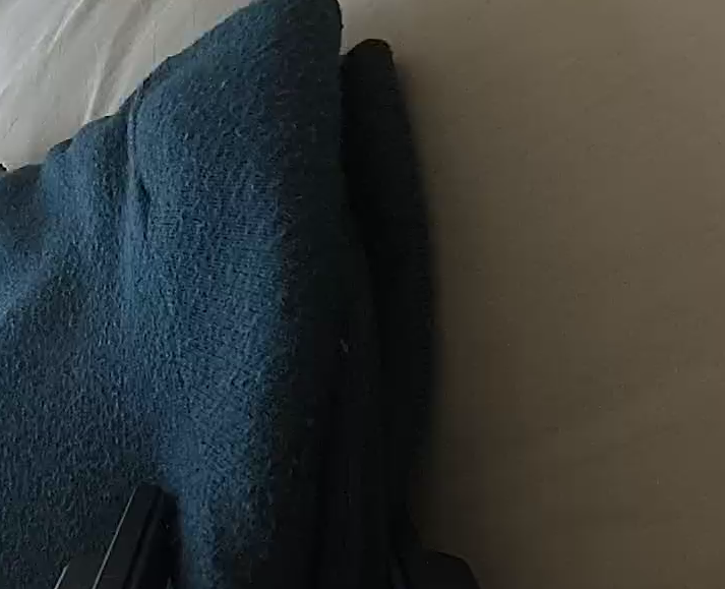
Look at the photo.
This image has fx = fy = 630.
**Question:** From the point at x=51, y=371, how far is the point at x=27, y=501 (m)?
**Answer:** approximately 0.034 meters

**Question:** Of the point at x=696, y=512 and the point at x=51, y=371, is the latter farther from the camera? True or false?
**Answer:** true

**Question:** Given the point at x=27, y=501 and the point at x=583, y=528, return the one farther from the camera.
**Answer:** the point at x=27, y=501

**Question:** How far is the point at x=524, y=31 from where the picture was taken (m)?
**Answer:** approximately 0.135 meters

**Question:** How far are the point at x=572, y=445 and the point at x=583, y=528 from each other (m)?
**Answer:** approximately 0.015 meters

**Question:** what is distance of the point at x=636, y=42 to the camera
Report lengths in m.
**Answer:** approximately 0.118 meters

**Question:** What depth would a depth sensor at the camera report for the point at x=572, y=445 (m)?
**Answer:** approximately 0.105 meters

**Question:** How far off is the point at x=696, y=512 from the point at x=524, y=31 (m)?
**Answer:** approximately 0.106 meters

